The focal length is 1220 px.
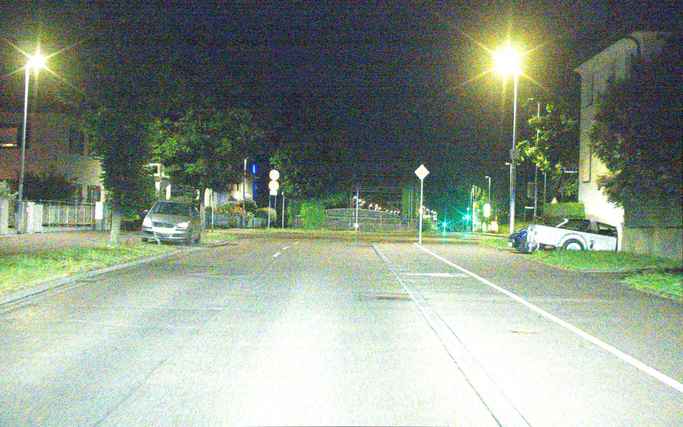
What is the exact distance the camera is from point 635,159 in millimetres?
30705

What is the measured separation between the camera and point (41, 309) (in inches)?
638

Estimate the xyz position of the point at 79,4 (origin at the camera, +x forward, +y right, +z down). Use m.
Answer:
(29.68, -6.34, -4.95)

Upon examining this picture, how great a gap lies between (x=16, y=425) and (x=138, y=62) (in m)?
20.9

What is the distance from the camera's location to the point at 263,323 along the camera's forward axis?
49.7 feet

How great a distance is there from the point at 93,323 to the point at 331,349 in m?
3.46

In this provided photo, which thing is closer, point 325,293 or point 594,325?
point 594,325

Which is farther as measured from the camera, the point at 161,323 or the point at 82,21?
the point at 82,21

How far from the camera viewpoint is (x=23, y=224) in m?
42.2

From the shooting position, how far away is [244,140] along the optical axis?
160 ft

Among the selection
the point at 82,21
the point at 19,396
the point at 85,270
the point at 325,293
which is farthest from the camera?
the point at 82,21

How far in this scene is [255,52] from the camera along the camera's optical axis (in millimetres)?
57937

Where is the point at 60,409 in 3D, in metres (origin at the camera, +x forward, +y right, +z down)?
(8.85, -2.03, 1.44)

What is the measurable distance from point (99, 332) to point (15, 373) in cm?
325

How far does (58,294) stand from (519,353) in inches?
343

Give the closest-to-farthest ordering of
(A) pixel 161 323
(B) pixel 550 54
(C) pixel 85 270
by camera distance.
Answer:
(A) pixel 161 323 < (C) pixel 85 270 < (B) pixel 550 54

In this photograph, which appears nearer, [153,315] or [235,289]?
[153,315]

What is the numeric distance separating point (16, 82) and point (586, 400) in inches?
2301

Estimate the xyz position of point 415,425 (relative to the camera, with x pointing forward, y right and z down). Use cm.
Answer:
(856, 54, 151)

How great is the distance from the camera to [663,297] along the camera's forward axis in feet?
64.5

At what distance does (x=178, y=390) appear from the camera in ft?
32.3

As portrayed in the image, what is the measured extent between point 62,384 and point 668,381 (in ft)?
16.9

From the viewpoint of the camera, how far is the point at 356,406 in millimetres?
9270
